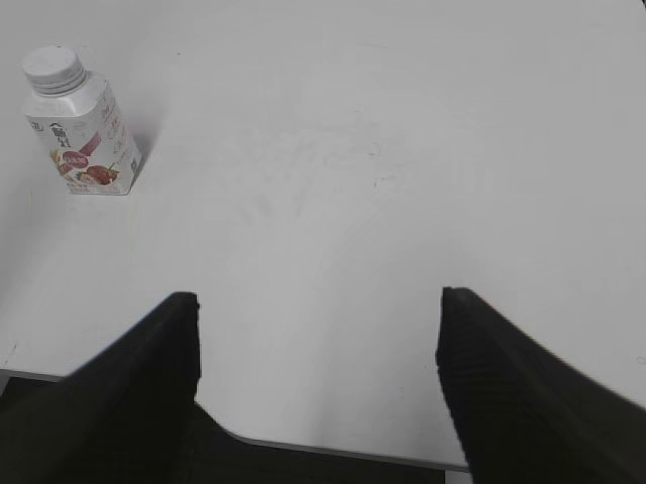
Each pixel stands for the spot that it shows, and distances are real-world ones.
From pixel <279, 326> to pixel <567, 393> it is 302 millimetres.
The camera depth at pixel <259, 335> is 362 millimetres.
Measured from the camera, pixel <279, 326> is 365 millimetres away.
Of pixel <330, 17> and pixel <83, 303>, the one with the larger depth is pixel <330, 17>.
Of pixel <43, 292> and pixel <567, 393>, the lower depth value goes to pixel <567, 393>.
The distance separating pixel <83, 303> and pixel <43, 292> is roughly 35 millimetres.
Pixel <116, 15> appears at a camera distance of 617 millimetres.
